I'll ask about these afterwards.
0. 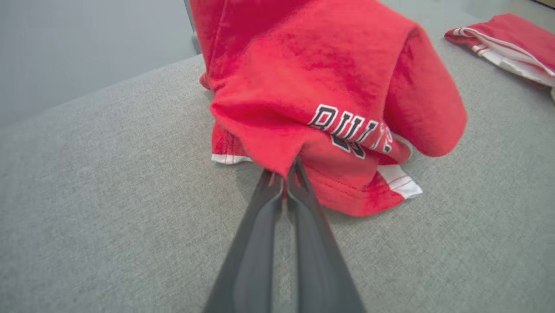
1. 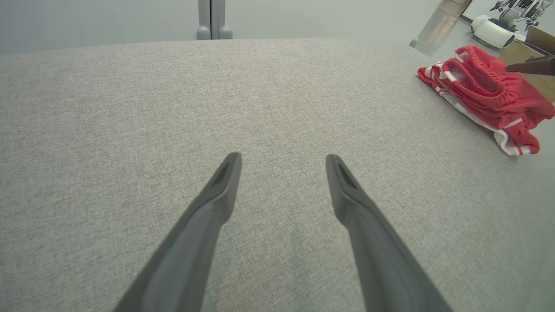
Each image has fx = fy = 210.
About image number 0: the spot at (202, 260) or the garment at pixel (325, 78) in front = garment at pixel (325, 78)
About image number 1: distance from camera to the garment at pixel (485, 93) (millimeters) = 285
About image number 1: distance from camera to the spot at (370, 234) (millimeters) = 66
